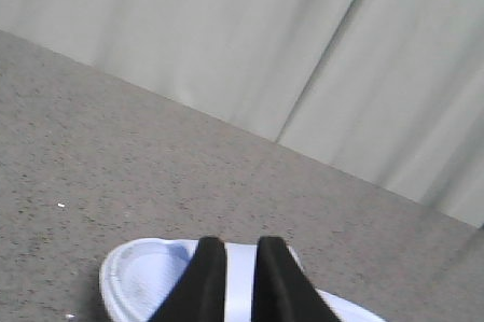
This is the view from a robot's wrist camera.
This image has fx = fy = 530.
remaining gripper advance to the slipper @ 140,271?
0.181 metres.
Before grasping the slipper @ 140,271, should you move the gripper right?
No.
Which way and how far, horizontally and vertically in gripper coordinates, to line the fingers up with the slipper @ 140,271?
0.061 metres to the left, 0.130 metres down.
